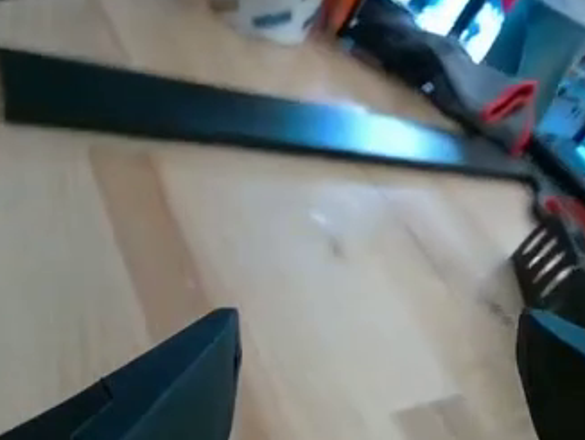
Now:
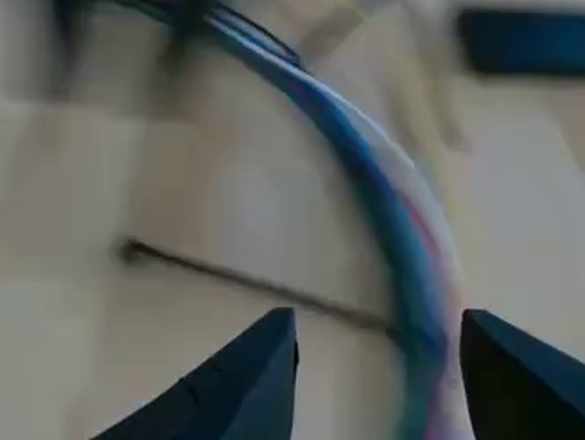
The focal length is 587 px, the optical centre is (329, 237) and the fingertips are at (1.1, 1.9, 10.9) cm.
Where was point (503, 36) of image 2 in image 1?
[49, 84]
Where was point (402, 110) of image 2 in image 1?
out of view
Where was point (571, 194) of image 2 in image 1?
[97, 238]
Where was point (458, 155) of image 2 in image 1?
out of view
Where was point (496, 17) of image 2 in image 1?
[40, 62]
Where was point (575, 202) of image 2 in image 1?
[99, 245]
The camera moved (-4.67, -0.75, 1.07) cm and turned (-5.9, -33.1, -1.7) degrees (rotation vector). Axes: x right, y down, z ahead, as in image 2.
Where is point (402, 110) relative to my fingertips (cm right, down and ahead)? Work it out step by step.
In image 1: out of view, so can't triangulate
Depth by eye ≈ 25.2 cm
Right of the camera = (x − centre x) × depth / focal length = (402 − 329) × 25.2 / 587 = 3.1 cm
Down from the camera = (y − centre y) × depth / focal length = (110 − 237) × 25.2 / 587 = -5.5 cm
Offset = (right, down, depth) − fingertips = (3.1, -5.5, 25.2) − (1.1, 1.9, 10.9) = (2.0, -7.4, 14.3) cm
Would closing now pinch that exact spot? no
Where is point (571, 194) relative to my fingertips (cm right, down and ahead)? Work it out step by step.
In image 1: (97, 238)
Lens distortion: small
Corrected for the turn = (97, 238) rotated by (5.9, 33.1, 1.7) degrees = (450, 176)
Shift in x = 450 − 571 = -121 px
Pixels from centre = 450 − 329 = 121 px
Depth = (focal length × move right − pixels from centre × move ahead) / shift = (587 × (-4.67) − 121 × 1.07) / (-121) = (-2741.29 − 129.47) / (-121) = -2870.76 / (-121) = 23.7 cm
Right of the camera = (x − centre x) × depth / focal length = (571 − 329) × 23.7 / 587 = 9.8 cm
Down from the camera = (y − centre y) × depth / focal length = (194 − 237) × 23.7 / 587 = -1.7 cm
Offset = (right, down, depth) − fingertips = (9.8, -1.7, 23.7) − (1.1, 1.9, 10.9) = (8.7, -3.6, 12.8) cm
Would closing now pinch that exact spot? no
